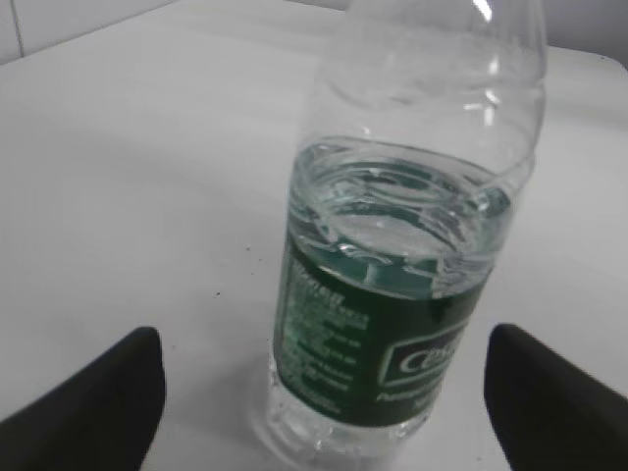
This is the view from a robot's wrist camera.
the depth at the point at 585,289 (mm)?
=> 261 millimeters
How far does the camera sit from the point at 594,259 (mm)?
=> 284 millimeters
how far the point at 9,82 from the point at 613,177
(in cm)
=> 47.5 centimeters
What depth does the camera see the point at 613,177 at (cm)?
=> 36.3 centimeters
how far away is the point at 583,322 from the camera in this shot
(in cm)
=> 24.2 centimeters
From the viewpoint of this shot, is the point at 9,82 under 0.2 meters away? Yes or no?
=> No
